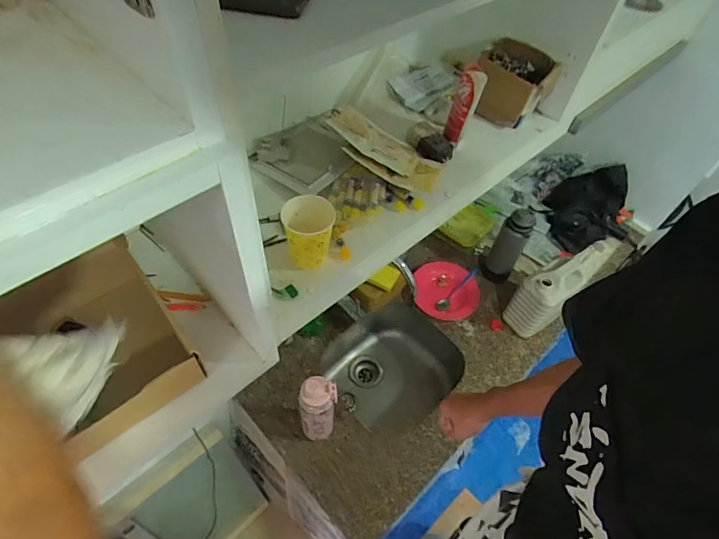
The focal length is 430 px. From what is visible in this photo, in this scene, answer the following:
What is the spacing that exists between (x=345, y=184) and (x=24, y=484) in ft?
1.860

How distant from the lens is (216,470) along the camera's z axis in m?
1.761

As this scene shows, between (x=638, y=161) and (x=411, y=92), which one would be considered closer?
(x=411, y=92)

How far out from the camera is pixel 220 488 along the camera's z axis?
1.778m

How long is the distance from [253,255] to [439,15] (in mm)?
313

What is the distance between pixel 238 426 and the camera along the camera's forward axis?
4.807ft

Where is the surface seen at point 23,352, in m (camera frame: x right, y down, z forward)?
(-0.223, 0.055, 0.289)

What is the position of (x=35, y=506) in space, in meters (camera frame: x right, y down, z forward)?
(-0.160, 0.117, 0.215)

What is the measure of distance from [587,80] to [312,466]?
1.098 meters

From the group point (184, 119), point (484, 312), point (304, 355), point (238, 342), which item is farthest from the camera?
point (484, 312)

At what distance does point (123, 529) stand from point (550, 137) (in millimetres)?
1608

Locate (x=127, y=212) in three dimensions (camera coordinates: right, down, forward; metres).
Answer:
(-0.159, -0.039, 0.298)

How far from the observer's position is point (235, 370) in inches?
23.38

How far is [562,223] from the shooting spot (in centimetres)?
161.3

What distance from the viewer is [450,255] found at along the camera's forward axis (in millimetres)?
1544

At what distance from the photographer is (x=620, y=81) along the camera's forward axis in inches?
41.75

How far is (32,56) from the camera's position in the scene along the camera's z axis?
34.7 centimetres

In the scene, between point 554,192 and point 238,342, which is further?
point 554,192

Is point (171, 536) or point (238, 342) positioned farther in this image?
point (171, 536)

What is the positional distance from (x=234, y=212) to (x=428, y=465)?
0.987m

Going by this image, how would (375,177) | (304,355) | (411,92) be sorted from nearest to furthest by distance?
1. (375,177)
2. (411,92)
3. (304,355)

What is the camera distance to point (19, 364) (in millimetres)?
281

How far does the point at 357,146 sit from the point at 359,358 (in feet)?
3.198
